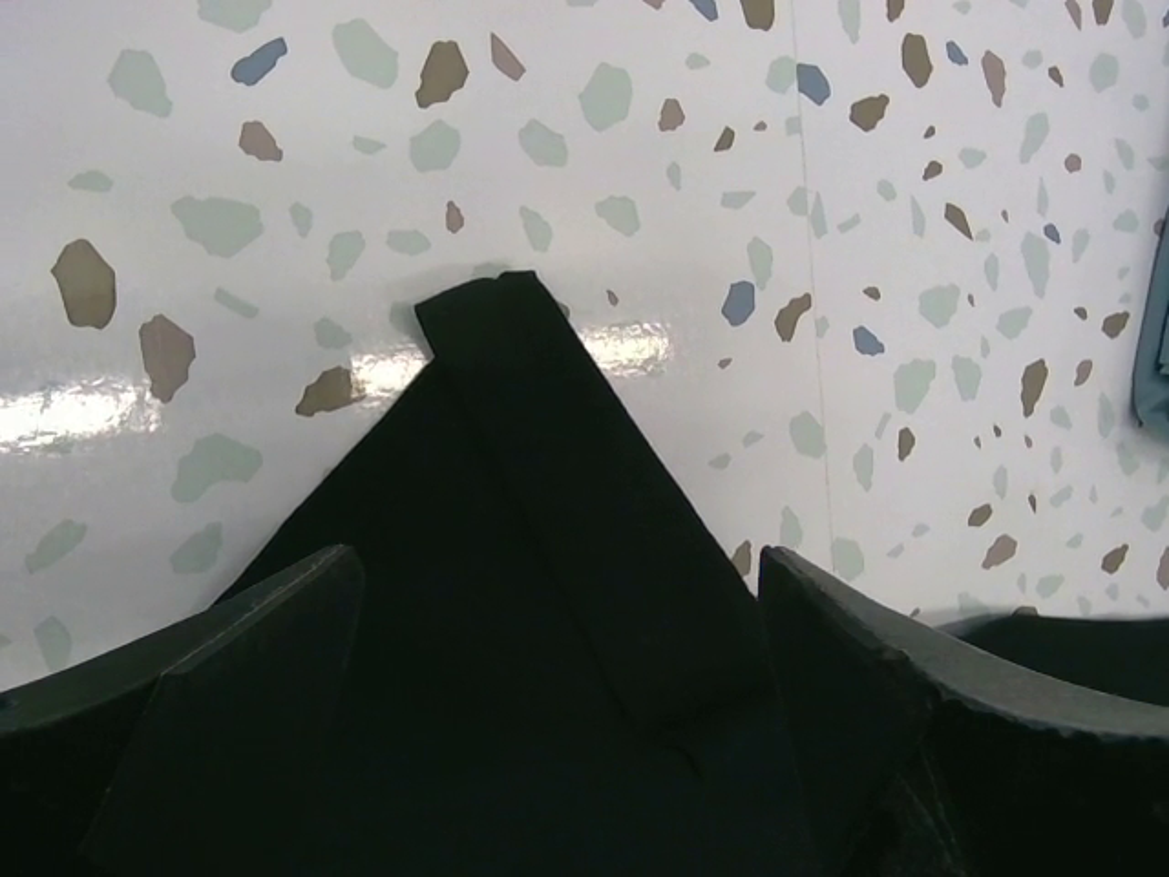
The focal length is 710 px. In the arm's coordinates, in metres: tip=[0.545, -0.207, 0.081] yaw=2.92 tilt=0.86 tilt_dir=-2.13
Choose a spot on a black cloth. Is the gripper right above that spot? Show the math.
Black cloth: at (561, 707)
Where the gripper would land: (487, 520)
Offset right in the image ≈ 0.024 m
Offset up in the image ≈ -0.059 m
Image right, in the arm's axes = (cos(yaw), sin(yaw)) = (cos(2.92), sin(2.92)) = (-0.976, 0.220)
Image up, in the arm's axes = (-sin(yaw), cos(yaw)) = (-0.220, -0.976)
Move = offset right · image right + offset up · image up = 0.024 · (-0.976, 0.220) + (-0.059) · (-0.220, -0.976) = (-0.010, 0.063) m
Target = tip + move = (0.545, -0.207) + (-0.010, 0.063) = (0.535, -0.144) m
Distance to move = √((-0.010)² + 0.063²) = 0.064 m
Lined up (within 0.02 m)? 0.064 ≥ 0.02, so no
